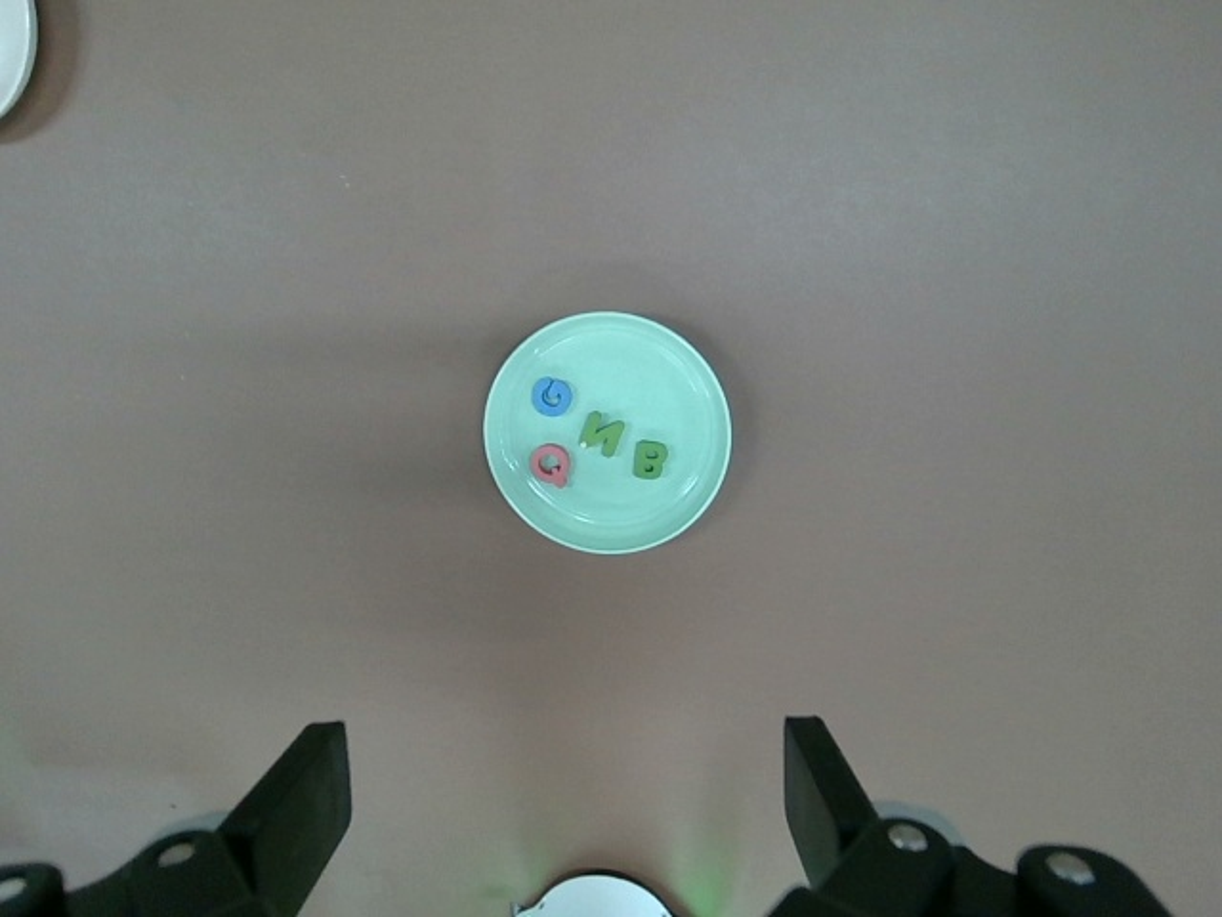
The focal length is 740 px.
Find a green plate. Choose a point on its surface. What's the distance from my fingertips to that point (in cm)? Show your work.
Where the fingertips would meet: at (566, 730), depth ~ 16.4 cm
Green plate: at (631, 495), depth ~ 62.5 cm
Forward = object depth - fingertip depth = 62.5 - 16.4 = 46.1 cm
Right of the fingertips ~ 2.4 cm
Down from the fingertips ~ -3.1 cm
Distance = sqrt(forward**2 + right**2 + down**2) = sqrt(46.1**2 + 2.4**2 + (-3.1)**2) = 46.3 cm
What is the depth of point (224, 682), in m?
0.726
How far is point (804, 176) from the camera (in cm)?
54.7
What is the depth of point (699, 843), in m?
0.717
